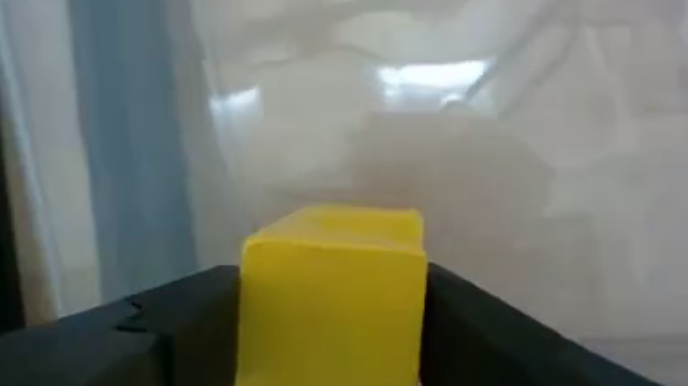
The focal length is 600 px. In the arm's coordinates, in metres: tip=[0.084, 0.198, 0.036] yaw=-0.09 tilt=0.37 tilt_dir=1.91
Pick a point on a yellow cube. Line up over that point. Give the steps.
Yellow cube: at (335, 304)
Where the gripper would land: (324, 293)
Error right in the image ≈ 0.003 m
Error up in the image ≈ 0.001 m
Image right, in the arm's axes = (cos(yaw), sin(yaw)) = (cos(-0.09), sin(-0.09)) = (0.996, -0.090)
Image up, in the arm's axes = (-sin(yaw), cos(yaw)) = (0.090, 0.996)
Move = error right · image right + error up · image up = 0.003 · (0.996, -0.090) + 0.001 · (0.090, 0.996) = (0.003, 0.001) m
New position = tip + move = (0.084, 0.198) + (0.003, 0.001) = (0.087, 0.199) m
Distance to move = √(0.003² + 0.001²) = 0.003 m
Lined up already (within 0.02 m)? 0.003 < 0.02, so yes
